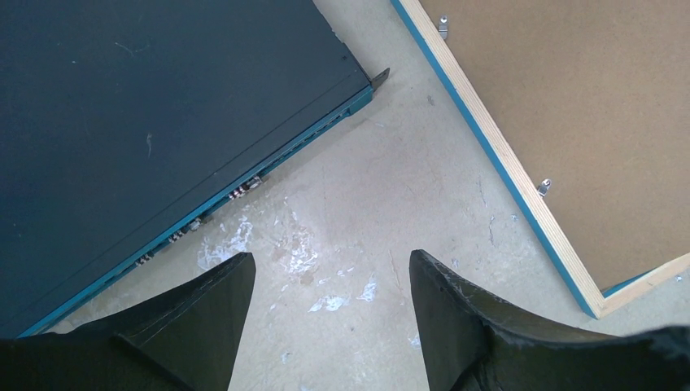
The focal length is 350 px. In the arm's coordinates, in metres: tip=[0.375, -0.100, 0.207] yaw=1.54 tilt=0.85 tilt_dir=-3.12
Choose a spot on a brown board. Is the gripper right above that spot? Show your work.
Brown board: at (576, 65)
Spot straight below the gripper: (352, 228)
Gap right in the picture ≈ 0.208 m
Gap up in the picture ≈ 0.154 m
Picture right, in the arm's axes = (cos(yaw), sin(yaw)) = (cos(1.54), sin(1.54)) = (0.031, 1.000)
Picture up, in the arm's axes = (-sin(yaw), cos(yaw)) = (-1.000, 0.031)
Move = gap right · picture right + gap up · picture up = 0.208 · (0.031, 1.000) + 0.154 · (-1.000, 0.031) = (-0.148, 0.213) m
Target = tip + move = (0.375, -0.100) + (-0.148, 0.213) = (0.227, 0.113) m
Distance to move = √((-0.148)² + 0.213²) = 0.259 m
Lined up (within 0.02 m)? 0.259 ≥ 0.02, so no
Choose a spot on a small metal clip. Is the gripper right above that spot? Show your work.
Small metal clip: at (442, 24)
Spot straight below the gripper: (352, 228)
Gap right in the picture ≈ 0.081 m
Gap up in the picture ≈ 0.189 m
Picture right, in the arm's axes = (cos(yaw), sin(yaw)) = (cos(1.54), sin(1.54)) = (0.031, 1.000)
Picture up, in the arm's axes = (-sin(yaw), cos(yaw)) = (-1.000, 0.031)
Move = gap right · picture right + gap up · picture up = 0.081 · (0.031, 1.000) + 0.189 · (-1.000, 0.031) = (-0.186, 0.087) m
Target = tip + move = (0.375, -0.100) + (-0.186, 0.087) = (0.189, -0.013) m
Distance to move = √((-0.186)² + 0.087²) = 0.205 m
Lined up (within 0.02 m)? 0.205 ≥ 0.02, so no
